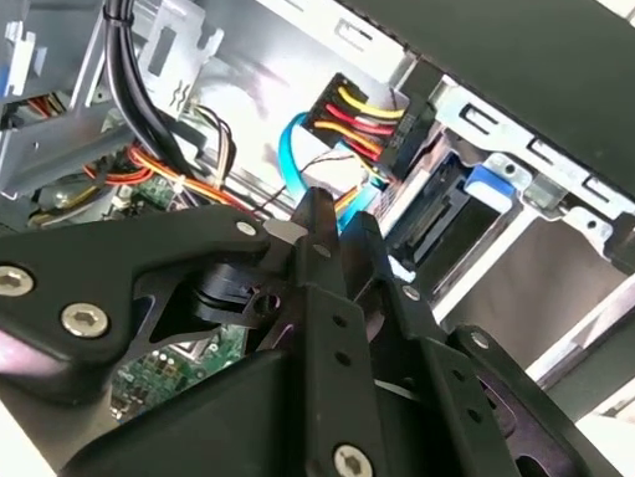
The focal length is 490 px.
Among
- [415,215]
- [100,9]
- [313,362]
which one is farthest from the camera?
[100,9]

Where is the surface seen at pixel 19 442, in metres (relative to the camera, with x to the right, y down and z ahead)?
(-0.039, 0.027, 0.062)

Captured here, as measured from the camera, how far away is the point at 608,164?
152 millimetres

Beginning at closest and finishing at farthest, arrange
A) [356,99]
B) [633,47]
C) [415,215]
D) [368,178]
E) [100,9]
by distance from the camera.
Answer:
[633,47] → [356,99] → [415,215] → [368,178] → [100,9]

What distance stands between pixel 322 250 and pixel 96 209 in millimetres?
310

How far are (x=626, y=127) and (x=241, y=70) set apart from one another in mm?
242

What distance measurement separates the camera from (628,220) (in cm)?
16.8

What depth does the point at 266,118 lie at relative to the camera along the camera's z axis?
33.8 cm

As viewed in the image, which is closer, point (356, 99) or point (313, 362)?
point (313, 362)

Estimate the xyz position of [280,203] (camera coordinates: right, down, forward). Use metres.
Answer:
(-0.027, -0.026, 0.359)

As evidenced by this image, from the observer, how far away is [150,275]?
0.287ft

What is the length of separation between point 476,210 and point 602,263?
68 mm

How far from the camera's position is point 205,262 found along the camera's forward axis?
0.10m

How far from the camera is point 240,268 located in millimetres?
108

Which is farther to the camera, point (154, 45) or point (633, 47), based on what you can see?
point (154, 45)

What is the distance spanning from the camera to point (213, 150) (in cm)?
34.7

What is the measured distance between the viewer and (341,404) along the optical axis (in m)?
0.07

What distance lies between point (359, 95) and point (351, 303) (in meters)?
0.10

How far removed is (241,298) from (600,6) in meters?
0.12

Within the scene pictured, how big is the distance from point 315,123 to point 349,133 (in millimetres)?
23

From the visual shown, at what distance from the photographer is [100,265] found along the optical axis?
8.0 centimetres

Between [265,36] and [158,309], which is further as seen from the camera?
[265,36]

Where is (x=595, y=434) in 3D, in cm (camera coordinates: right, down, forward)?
(22.8, 16.1, 40.2)
